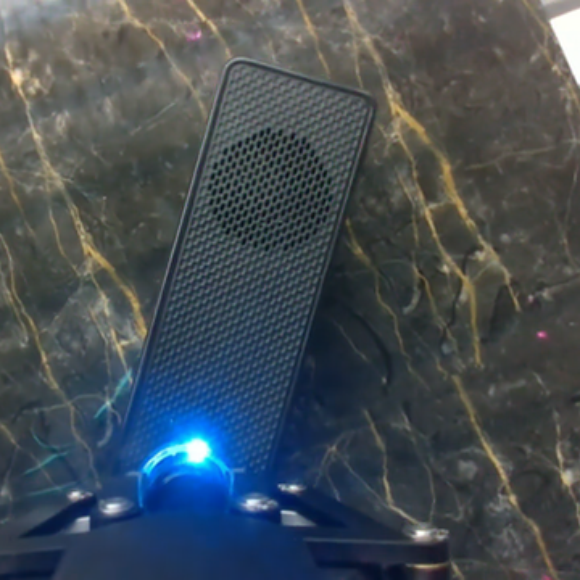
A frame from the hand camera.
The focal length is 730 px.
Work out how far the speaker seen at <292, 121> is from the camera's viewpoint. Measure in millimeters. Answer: 257 millimeters
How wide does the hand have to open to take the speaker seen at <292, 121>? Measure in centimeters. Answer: 5.4 centimeters
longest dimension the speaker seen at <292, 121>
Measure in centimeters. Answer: 13.4 centimeters
